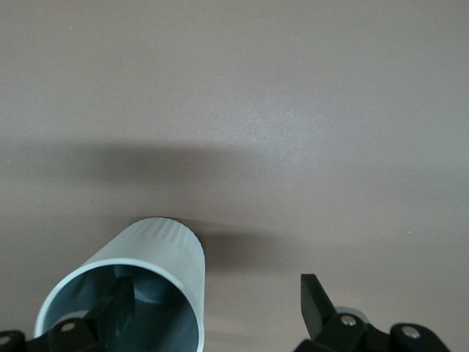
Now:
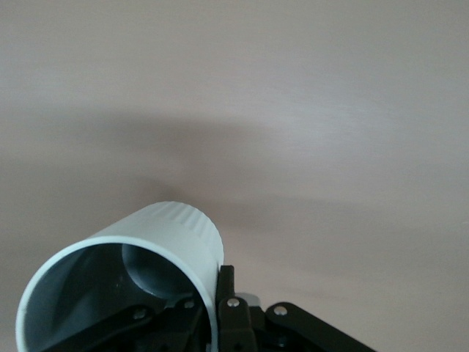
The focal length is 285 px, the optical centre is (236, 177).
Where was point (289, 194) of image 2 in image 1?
[188, 214]
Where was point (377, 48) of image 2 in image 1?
[275, 28]
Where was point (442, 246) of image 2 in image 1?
[382, 261]
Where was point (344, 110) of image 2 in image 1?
[244, 104]
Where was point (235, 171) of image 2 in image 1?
[115, 191]
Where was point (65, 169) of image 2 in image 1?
out of view
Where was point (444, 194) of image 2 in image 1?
[376, 199]
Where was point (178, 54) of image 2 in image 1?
[24, 44]
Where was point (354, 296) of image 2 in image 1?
[286, 336]
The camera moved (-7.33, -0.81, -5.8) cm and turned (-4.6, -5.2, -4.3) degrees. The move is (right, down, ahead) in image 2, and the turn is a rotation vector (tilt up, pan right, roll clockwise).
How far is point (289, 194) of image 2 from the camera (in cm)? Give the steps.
Match in image 1: (188, 214)
Lens distortion: small
With the camera's turn undone = (188, 214) rotated by (4.6, 5.2, 4.3) degrees = (213, 188)
Disparity in x = 213 − 289 = -76 px
Pixels from centre = 213 − 236 = -23 px
Depth = (focal length × move right − pixels from centre × move ahead) / disparity = (285 × (-7.33) − (-23) × (-5.8)) / (-76) = (-2089.05 − 133.4) / (-76) = -2222.45 / (-76) = 29.2 cm
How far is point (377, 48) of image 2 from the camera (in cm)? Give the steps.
Match in image 1: (275, 28)
Lens distortion: small
With the camera's turn undone = (275, 28) rotated by (4.6, 5.2, 4.3) degrees = (317, -1)
Disparity in x = 317 − 377 = -60 px
Pixels from centre = 317 − 236 = 81 px
Depth = (focal length × move right − pixels from centre × move ahead) / disparity = (285 × (-7.33) − 81 × (-5.8)) / (-60) = (-2089.05 − (-469.8)) / (-60) = -1619.25 / (-60) = 27.0 cm
